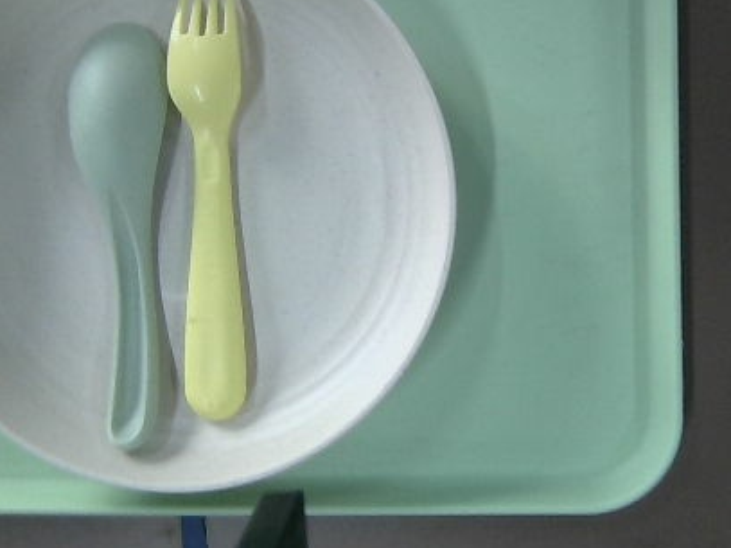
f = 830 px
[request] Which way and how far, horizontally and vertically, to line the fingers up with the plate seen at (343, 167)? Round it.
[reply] 6 cm left, then 6 cm up
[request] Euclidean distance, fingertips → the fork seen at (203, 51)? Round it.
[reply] ~20 cm
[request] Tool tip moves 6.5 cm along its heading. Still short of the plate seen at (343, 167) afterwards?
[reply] yes
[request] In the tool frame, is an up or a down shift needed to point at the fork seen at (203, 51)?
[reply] up
